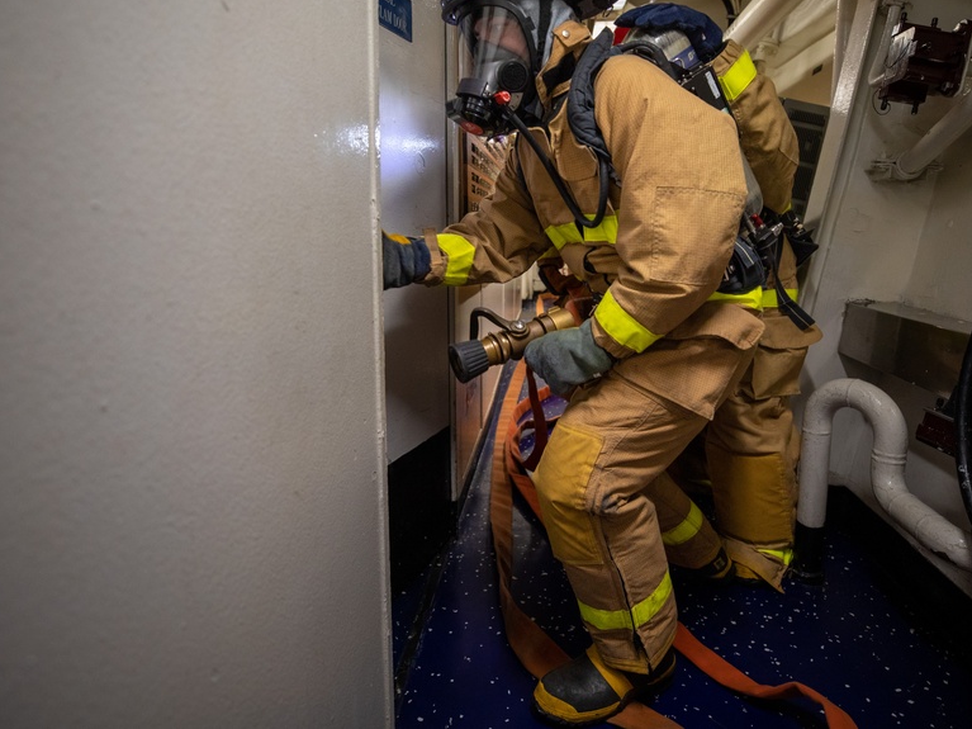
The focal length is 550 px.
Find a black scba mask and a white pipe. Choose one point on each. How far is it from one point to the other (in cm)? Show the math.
Black scba mask: pixel (492, 69), depth ~ 108.7 cm
White pipe: pixel (892, 481), depth ~ 124.6 cm
Gap across the image ~ 124.3 cm
Depth gap = 124.6 - 108.7 = 15.9 cm
Total distance = sqrt(gap across the image**2 + depth gap**2) = sqrt(124.3**2 + 15.9**2) = 125.3 cm
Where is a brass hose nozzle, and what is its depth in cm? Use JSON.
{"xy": [501, 340], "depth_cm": 110.1}
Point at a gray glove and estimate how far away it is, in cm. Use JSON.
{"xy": [568, 358], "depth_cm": 101.5}
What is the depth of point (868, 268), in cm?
151.1
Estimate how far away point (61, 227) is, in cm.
39.6
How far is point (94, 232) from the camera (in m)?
0.408
